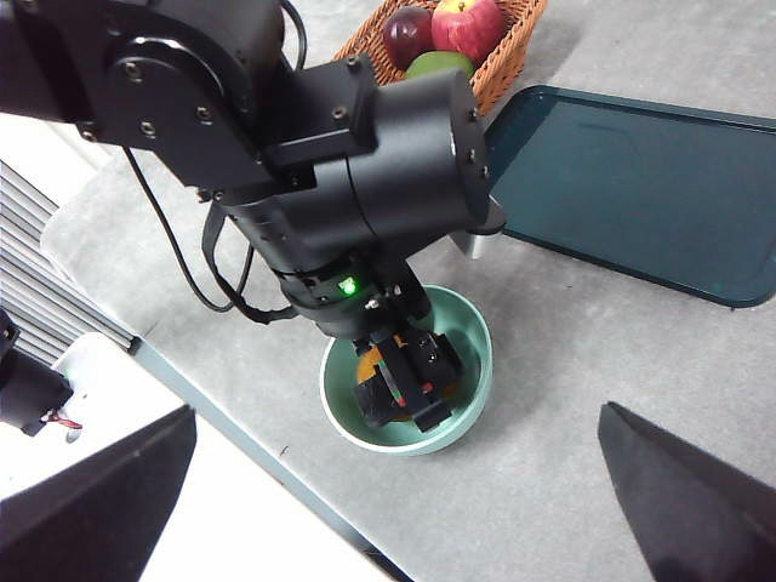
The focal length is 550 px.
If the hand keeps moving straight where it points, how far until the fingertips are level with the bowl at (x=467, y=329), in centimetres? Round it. About 24 centimetres
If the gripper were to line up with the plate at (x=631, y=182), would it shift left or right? Right
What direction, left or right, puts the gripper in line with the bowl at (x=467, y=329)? Right
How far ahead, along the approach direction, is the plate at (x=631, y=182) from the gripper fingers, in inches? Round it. About 13 inches
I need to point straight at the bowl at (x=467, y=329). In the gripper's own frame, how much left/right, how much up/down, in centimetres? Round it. Right by 5 centimetres and down by 9 centimetres
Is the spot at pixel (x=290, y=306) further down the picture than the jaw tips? No
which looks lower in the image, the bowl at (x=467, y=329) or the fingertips The fingertips
